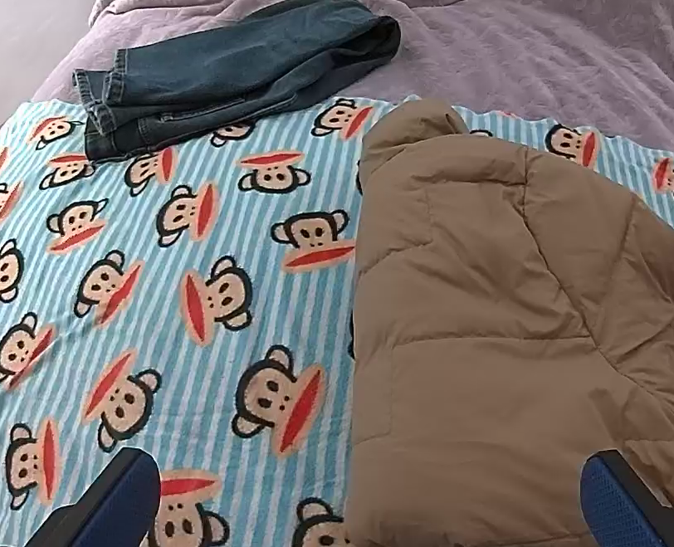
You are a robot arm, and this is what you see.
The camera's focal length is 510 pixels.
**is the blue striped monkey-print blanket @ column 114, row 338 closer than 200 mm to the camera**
No

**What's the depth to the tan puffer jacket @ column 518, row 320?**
305 mm

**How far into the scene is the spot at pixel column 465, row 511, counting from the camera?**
250 mm

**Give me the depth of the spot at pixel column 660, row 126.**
611 mm

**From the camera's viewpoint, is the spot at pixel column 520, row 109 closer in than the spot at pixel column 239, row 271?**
No

